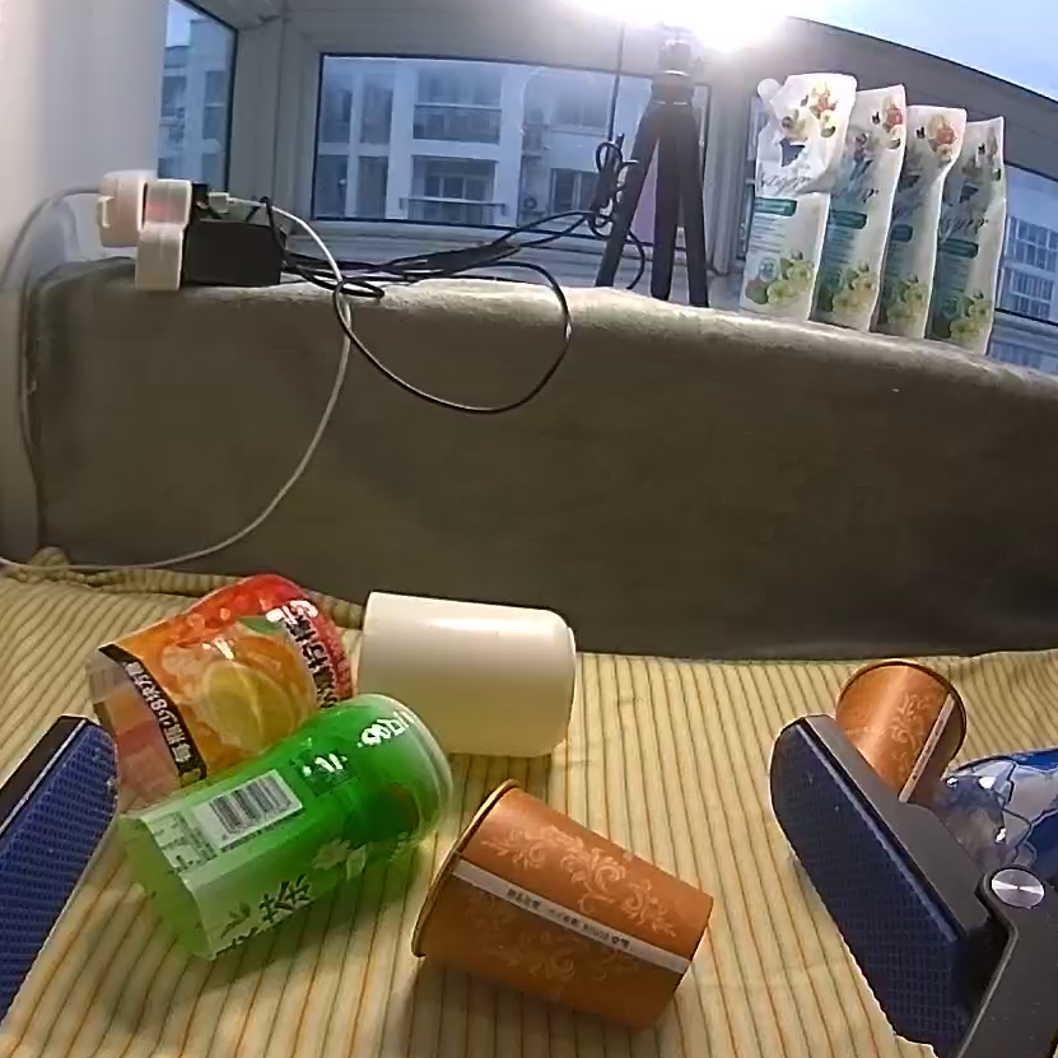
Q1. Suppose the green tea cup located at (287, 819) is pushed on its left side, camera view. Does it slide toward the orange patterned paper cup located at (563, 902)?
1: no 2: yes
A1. 2: yes

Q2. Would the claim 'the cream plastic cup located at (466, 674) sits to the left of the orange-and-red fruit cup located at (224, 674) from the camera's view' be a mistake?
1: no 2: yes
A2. 2: yes

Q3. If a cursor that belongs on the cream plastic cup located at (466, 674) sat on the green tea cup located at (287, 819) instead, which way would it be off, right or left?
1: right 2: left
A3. 2: left

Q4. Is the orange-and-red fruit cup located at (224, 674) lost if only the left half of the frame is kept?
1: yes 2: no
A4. 2: no

